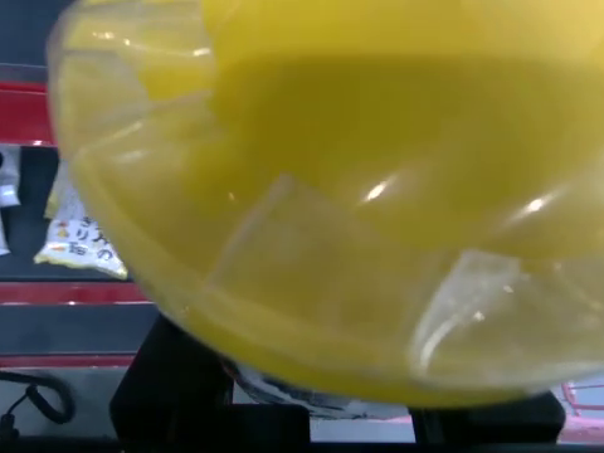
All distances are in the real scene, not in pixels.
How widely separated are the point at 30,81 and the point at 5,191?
1.489ft

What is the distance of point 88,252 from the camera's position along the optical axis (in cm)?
58.9

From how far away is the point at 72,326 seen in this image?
0.923 meters

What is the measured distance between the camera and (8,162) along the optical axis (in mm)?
614

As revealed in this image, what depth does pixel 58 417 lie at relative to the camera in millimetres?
927

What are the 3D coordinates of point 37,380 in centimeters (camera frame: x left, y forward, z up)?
(62.2, 93.6, -36.3)

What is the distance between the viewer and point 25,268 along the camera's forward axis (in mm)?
580

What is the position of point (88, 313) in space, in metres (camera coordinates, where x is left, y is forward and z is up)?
(0.499, 0.941, -0.205)

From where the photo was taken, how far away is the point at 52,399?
935mm

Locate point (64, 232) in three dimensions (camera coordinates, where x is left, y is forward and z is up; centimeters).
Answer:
(34.8, 58.8, -0.8)

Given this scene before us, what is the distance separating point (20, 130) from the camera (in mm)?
254

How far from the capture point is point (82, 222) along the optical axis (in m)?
0.598

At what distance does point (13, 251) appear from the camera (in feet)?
1.920

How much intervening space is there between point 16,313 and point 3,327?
0.125 ft
